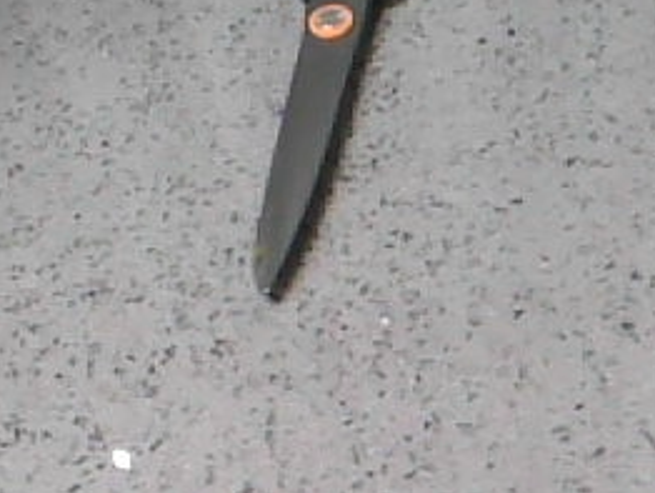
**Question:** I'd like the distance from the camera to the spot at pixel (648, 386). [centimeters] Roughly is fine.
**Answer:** 23 centimeters

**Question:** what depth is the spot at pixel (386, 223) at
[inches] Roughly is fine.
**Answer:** 10 inches

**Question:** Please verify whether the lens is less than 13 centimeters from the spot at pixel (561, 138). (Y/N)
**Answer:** N

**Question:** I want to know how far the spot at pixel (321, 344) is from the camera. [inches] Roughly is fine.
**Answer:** 10 inches

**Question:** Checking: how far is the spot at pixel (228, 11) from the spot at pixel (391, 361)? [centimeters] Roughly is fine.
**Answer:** 12 centimeters

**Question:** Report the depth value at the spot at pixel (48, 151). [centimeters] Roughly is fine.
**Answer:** 29 centimeters

